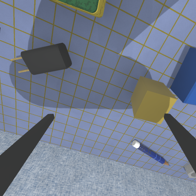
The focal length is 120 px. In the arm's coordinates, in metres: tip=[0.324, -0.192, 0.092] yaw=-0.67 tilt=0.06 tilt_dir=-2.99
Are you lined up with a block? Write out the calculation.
Block: pixel (151, 100)
Spot straight below the gripper: (111, 91)
Offset right in the picture ≈ 0.038 m
Offset up in the picture ≈ 0.012 m, after correcting for the viewing angle (in raw pixels, the point is below the landing spot)
Picture right, in the arm's axes = (cos(yaw), sin(yaw)) = (cos(-0.67), sin(-0.67)) = (0.784, -0.621)
Picture up, in the arm's axes = (-sin(yaw), cos(yaw)) = (0.621, 0.784)
Move = offset right × picture right + offset up × picture up = 0.038 × (0.784, -0.621) + 0.012 × (0.621, 0.784) = (0.037, -0.014) m
Goal = tip + move = (0.324, -0.192) + (0.037, -0.014) = (0.361, -0.206) m
Distance to move = √(0.037² + (-0.014)²) = 0.040 m
Lined up (within 0.02 m)? 0.040 ≥ 0.02, so no
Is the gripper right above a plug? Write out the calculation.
Plug: pixel (45, 59)
Spot straight below the gripper: (111, 91)
Offset right in the picture ≈ -0.061 m
Offset up in the picture ≈ 0.043 m
Picture right, in the arm's axes = (cos(yaw), sin(yaw)) = (cos(-0.67), sin(-0.67)) = (0.784, -0.621)
Picture up, in the arm's axes = (-sin(yaw), cos(yaw)) = (0.621, 0.784)
Move = offset right × picture right + offset up × picture up = -0.061 × (0.784, -0.621) + 0.043 × (0.621, 0.784) = (-0.021, 0.072) m
Goal = tip + move = (0.324, -0.192) + (-0.021, 0.072) = (0.303, -0.120) m
Distance to move = √((-0.021)² + 0.072²) = 0.075 m
Lined up (within 0.02 m)? 0.075 ≥ 0.02, so no
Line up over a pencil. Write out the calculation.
Pencil: pixel (149, 152)
Spot straight below the gripper: (111, 91)
Offset right in the picture ≈ 0.061 m
Offset up in the picture ≈ -0.106 m
Picture right, in the arm's axes = (cos(yaw), sin(yaw)) = (cos(-0.67), sin(-0.67)) = (0.784, -0.621)
Picture up, in the arm's axes = (-sin(yaw), cos(yaw)) = (0.621, 0.784)
Move = offset right × picture right + offset up × picture up = 0.061 × (0.784, -0.621) + (-0.106) × (0.621, 0.784) = (-0.018, -0.121) m
Goal = tip + move = (0.324, -0.192) + (-0.018, -0.121) = (0.306, -0.313) m
Distance to move = √((-0.018)² + (-0.121)²) = 0.122 m
Lined up to begin with (within 0.02 m)? 0.122 ≥ 0.02, so no
